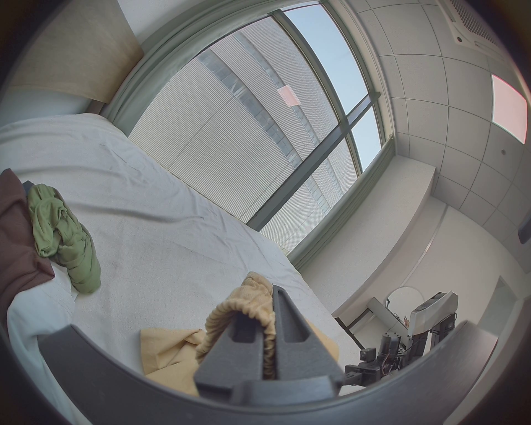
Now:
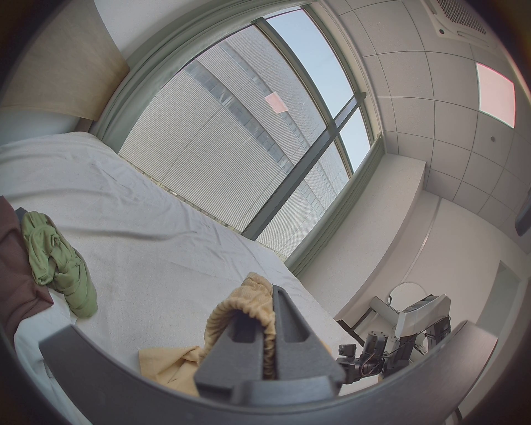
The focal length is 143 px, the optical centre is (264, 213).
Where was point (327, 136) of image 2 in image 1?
[339, 132]
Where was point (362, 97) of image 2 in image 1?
[377, 96]
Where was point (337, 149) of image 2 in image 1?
[347, 147]
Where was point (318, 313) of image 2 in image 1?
[317, 307]
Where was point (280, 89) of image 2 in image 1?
[294, 82]
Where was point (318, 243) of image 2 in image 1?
[321, 240]
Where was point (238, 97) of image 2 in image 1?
[250, 88]
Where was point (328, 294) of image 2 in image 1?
[327, 291]
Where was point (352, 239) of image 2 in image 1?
[356, 238]
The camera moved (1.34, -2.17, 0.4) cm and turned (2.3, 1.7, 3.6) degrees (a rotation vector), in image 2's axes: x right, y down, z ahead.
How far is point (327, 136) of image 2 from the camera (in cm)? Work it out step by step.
Match in image 1: (339, 132)
Lens distortion: too large to triangulate
Depth by eye: about 146.8 cm
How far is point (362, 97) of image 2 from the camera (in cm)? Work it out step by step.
Match in image 1: (377, 96)
Lens distortion: too large to triangulate
Depth by eye: about 144.9 cm
